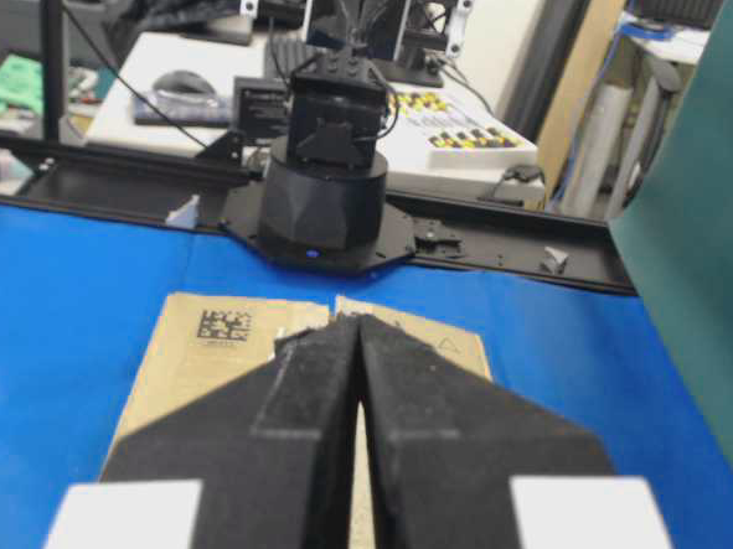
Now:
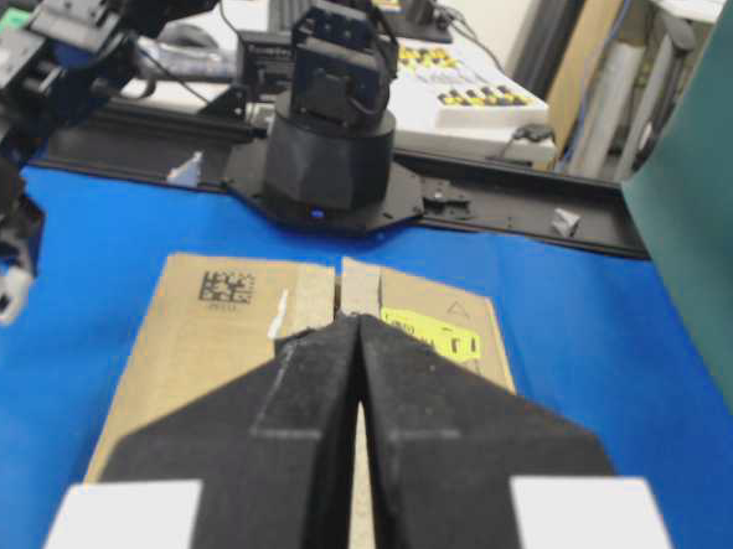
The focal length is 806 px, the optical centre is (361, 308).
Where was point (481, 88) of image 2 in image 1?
[472, 131]
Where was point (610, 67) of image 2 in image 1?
[600, 108]
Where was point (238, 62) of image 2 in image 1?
[235, 107]
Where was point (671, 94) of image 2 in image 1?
[658, 134]
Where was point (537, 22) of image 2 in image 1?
[526, 66]
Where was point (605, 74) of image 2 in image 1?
[595, 115]
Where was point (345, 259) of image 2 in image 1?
[338, 298]
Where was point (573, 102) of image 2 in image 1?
[563, 142]
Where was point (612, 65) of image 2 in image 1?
[601, 105]
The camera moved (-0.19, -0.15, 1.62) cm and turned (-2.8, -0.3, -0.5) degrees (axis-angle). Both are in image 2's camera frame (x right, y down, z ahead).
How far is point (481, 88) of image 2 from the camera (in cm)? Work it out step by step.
Match in image 1: (472, 131)
Lens distortion: small
Corrected for the turn = (472, 131) rotated by (2.8, 0.3, 0.5) degrees = (479, 90)
Shift in x = 479 - 481 = -2 px, too small to triangulate
Estimated depth ≈ 125.6 cm
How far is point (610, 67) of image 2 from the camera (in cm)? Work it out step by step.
Match in image 1: (600, 108)
Lens distortion: small
Corrected for the turn = (600, 108) rotated by (2.8, 0.3, 0.5) degrees = (610, 67)
Shift in x = 610 - 610 = 0 px, too small to triangulate
Estimated depth ≈ 241.8 cm
